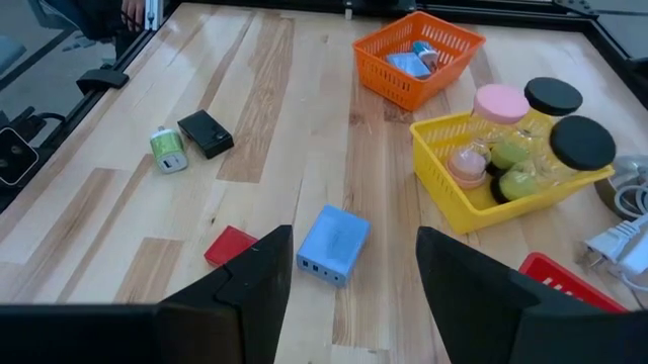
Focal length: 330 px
**Facing the camera, which way do I nudge the pink disc so it gets nearer the red block near <232, 246>, my left or right? Format: JSON**
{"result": "right"}

**If air were blown at the pink disc from the outside inward toward the photo's middle, which way would the pink disc be pushed, left or right? Format: JSON**
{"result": "left"}

**If a reach ended at the light-blue block near <332, 244> instead of the red block near <232, 246>, which way must the arm go to fix it, right or left? Format: JSON**
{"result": "left"}

